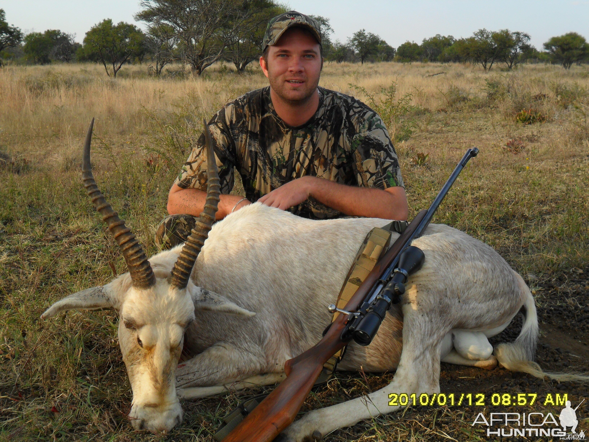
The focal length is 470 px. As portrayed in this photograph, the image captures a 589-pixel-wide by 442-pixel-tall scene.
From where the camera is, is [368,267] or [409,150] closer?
[368,267]

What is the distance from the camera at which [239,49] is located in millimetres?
25938

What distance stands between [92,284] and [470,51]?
34.5m

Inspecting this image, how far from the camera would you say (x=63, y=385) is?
9.13 ft

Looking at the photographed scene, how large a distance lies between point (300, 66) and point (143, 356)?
2.66m

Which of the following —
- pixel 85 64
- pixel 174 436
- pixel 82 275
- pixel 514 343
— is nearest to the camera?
pixel 174 436

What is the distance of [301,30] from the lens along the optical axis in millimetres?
4066

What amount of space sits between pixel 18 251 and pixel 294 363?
11.4ft

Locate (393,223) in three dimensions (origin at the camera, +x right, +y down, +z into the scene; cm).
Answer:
(69, 2, 328)

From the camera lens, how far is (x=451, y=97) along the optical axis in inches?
533

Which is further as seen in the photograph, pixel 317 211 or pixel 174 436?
pixel 317 211

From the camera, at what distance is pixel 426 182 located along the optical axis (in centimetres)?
672

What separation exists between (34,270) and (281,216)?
2.30 metres

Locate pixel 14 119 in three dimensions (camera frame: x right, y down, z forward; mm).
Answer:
(-6046, -2201, 10219)

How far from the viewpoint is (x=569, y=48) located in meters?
39.6

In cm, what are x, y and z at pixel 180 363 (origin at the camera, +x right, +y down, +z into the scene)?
(-69, 86, 286)

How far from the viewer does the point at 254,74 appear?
23.8m

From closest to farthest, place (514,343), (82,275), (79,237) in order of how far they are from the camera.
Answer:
(514,343) → (82,275) → (79,237)

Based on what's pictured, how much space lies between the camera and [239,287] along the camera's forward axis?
121 inches

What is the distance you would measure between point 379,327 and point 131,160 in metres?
6.00

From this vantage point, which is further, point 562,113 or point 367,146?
point 562,113

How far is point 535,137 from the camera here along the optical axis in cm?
927

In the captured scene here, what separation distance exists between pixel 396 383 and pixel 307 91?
2.44 m
